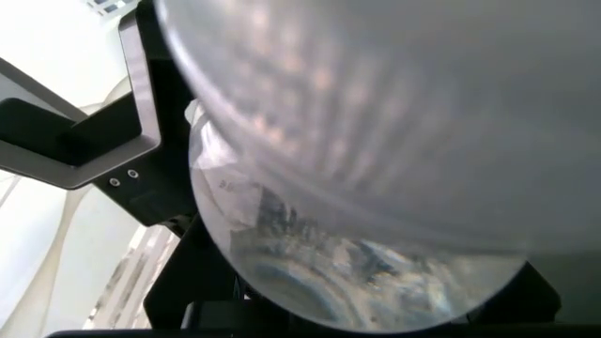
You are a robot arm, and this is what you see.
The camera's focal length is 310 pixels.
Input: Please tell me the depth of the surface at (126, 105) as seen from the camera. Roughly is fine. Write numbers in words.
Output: two hundred fifty-six millimetres
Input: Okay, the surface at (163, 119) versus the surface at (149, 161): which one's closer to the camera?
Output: the surface at (163, 119)
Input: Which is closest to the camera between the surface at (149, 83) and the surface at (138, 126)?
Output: the surface at (149, 83)
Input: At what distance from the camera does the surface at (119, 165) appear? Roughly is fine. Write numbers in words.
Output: two hundred seventy-three millimetres
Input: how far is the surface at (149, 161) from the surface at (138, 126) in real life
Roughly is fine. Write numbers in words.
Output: thirty-seven millimetres
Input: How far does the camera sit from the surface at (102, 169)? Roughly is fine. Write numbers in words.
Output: two hundred eighty-three millimetres
